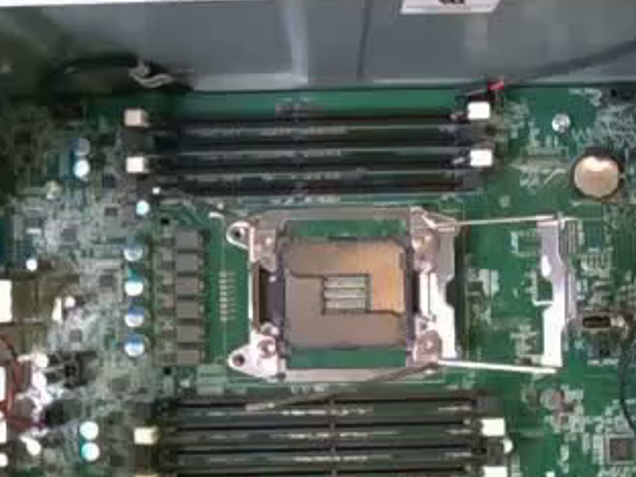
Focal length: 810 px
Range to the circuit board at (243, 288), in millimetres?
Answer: 358
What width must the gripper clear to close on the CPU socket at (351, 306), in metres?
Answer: 0.088
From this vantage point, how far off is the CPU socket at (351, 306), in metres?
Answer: 0.356
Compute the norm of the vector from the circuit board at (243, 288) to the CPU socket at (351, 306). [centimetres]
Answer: 4.9
